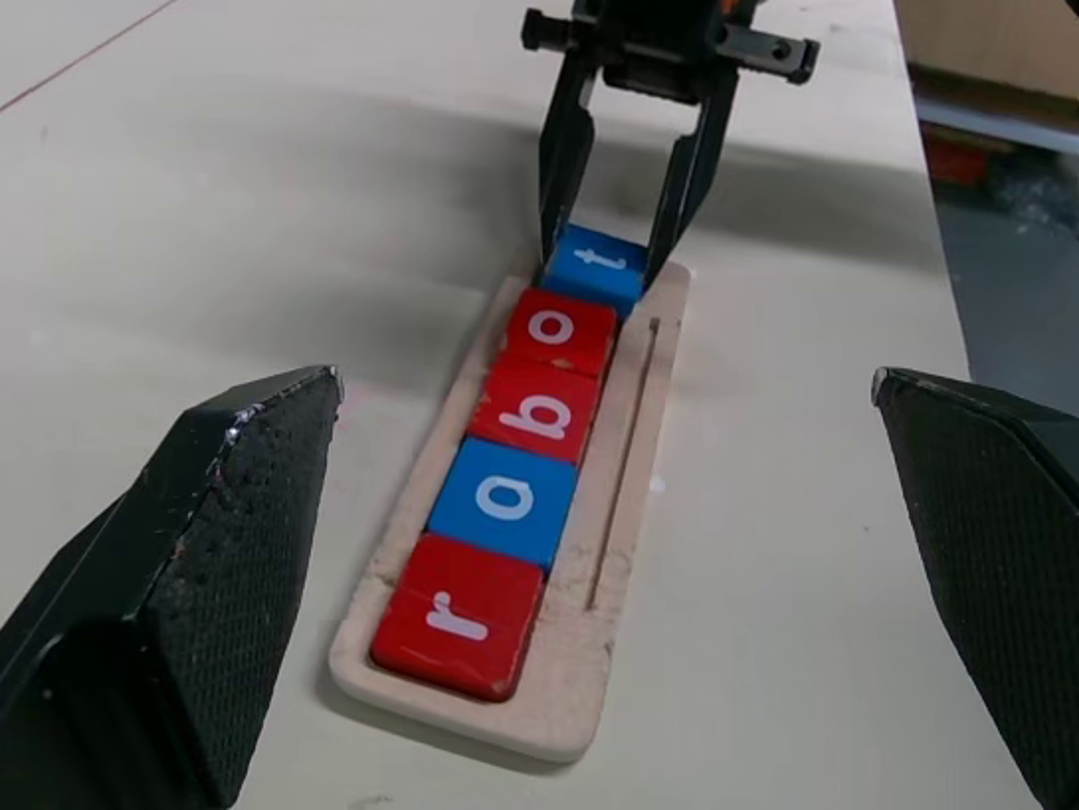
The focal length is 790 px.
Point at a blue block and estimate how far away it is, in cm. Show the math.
Pixel: (505, 498)
Opposite edges: (446, 480), (565, 519)
Span in the image = sqrt((565 - 446)^2 + (519 - 480)^2) = 125 px
Real span: about 3.3 cm
Depth = focal length * real span / span in the image = 790 * 3.3 / 125 = 20.9 cm
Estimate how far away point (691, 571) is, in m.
0.205
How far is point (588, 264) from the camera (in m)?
0.273
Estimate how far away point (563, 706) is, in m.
0.176
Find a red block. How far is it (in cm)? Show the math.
Pixel: (462, 610)
Opposite edges: (438, 683), (480, 549)
Span in the image = sqrt((480 - 438)^2 + (683 - 549)^2) = 140 px
Real span: about 3.3 cm
Depth = focal length * real span / span in the image = 790 * 3.3 / 140 = 18.6 cm
